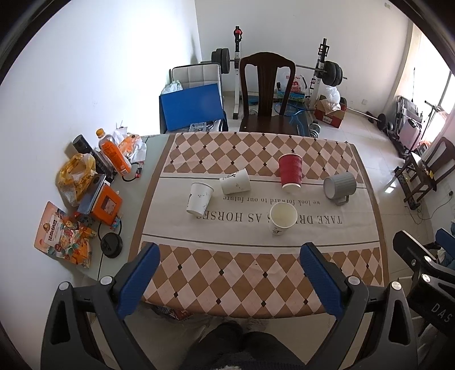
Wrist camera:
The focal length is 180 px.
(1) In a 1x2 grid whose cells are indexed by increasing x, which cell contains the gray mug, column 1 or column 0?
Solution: column 1
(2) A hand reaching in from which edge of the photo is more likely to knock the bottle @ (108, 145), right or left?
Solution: left
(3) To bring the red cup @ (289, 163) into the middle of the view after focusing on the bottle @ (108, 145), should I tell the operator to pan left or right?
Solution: right
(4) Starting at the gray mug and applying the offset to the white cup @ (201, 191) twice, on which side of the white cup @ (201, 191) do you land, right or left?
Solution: left
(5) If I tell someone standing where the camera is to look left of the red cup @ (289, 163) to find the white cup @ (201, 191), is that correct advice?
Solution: yes
